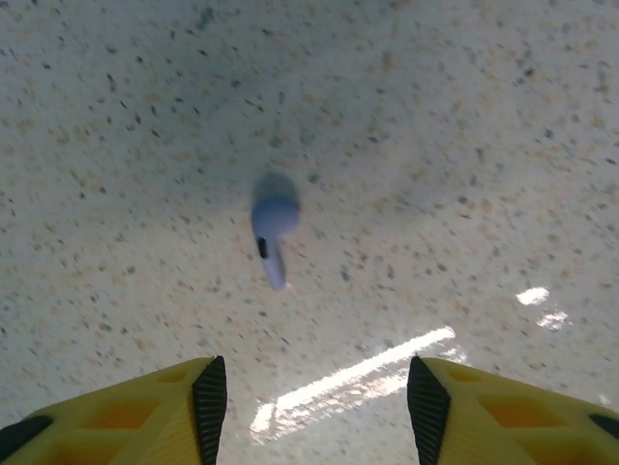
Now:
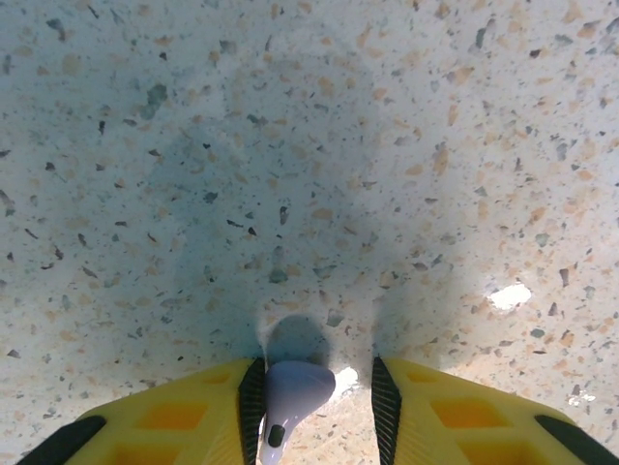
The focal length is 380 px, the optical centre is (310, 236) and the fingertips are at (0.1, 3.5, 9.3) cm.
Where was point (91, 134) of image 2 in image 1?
[165, 39]
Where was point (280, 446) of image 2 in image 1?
[269, 257]
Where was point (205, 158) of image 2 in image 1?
[234, 57]
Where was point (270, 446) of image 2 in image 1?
[262, 258]
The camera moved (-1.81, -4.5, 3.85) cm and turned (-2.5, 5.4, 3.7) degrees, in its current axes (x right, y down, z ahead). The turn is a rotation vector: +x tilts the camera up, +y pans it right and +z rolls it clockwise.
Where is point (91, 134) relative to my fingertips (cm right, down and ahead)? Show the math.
Match in image 1: (165, 39)
Lens distortion: small
Without the rotation = (165, 39) rotated by (2.5, -5.4, -3.7) degrees = (104, 20)
Parallax in y = 20 - 134 = -114 px
Pixels from centre = 20 - 236 = -216 px
Depth = (focal length * move down - pixels from centre * move ahead) / parallax = (380 * (-4.5) - (-216) * 3.85) / (-114) = (-1710 - (-831.6)) / (-114) = -878.4 / (-114) = 7.7 cm
Right of the camera = (x - centre x) * depth / focal length = (91 - 310) * 7.7 / 380 = -4.4 cm
Down from the camera = (y - centre y) * depth / focal length = (134 - 236) * 7.7 / 380 = -2.1 cm
From the fingertips = (right, down, depth) - fingertips = (-4.4, -2.1, 7.7) - (0.1, 3.5, 9.3) = (-4.5, -5.6, -1.6) cm
Would the fingertips close on that exact spot? no
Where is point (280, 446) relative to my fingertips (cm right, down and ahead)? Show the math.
Match in image 1: (269, 257)
Lens distortion: small
Without the rotation = (269, 257) rotated by (2.5, -5.4, -3.7) degrees = (233, 244)
Parallax in y = 244 - 446 = -202 px
Pixels from centre = 244 - 236 = 8 px
Depth = (focal length * move down - pixels from centre * move ahead) / parallax = (380 * (-4.5) - 8 * 3.85) / (-202) = (-1710 - 30.8) / (-202) = -1740.8 / (-202) = 8.6 cm
Right of the camera = (x - centre x) * depth / focal length = (280 - 310) * 8.6 / 380 = -0.7 cm
Down from the camera = (y - centre y) * depth / focal length = (446 - 236) * 8.6 / 380 = 4.8 cm
From the fingertips = (right, down, depth) - fingertips = (-0.7, 4.8, 8.6) - (0.1, 3.5, 9.3) = (-0.8, 1.3, -0.7) cm
Would the fingertips close on that exact spot? yes
